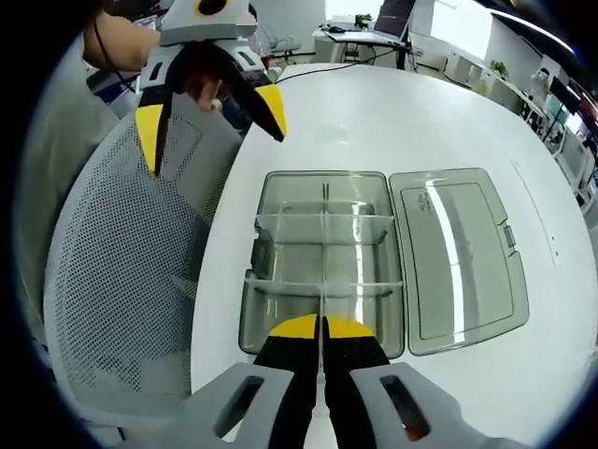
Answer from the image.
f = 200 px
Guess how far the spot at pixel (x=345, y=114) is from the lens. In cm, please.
32.0
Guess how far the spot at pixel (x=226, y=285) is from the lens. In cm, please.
18.3
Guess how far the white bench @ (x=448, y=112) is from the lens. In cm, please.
34.5
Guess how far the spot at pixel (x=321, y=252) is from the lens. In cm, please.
19.4
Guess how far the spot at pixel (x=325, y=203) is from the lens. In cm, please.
22.0
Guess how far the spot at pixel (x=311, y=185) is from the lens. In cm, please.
20.0
